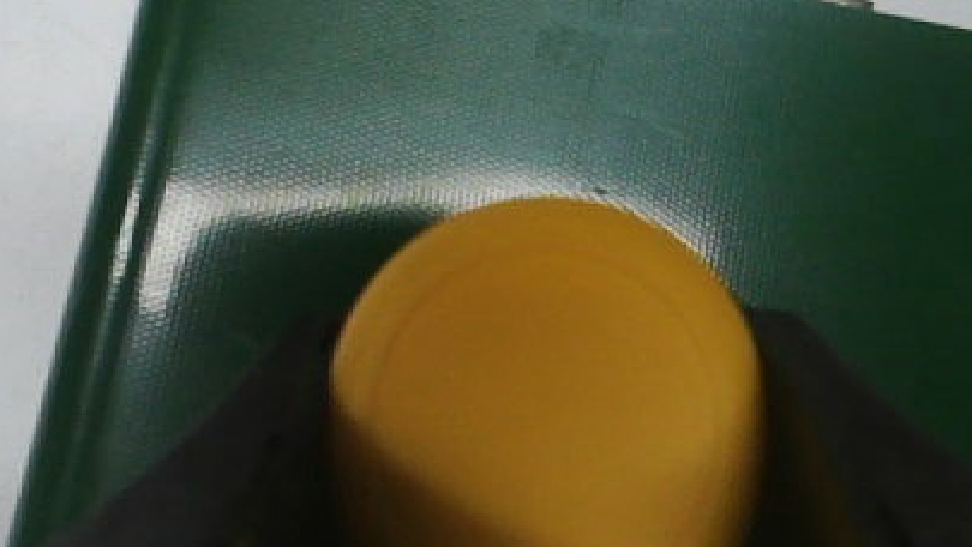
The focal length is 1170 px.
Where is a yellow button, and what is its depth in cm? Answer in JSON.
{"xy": [548, 428], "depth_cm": 10.4}
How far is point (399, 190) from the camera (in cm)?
17.4
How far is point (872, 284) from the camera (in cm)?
18.0
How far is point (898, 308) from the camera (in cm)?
18.0
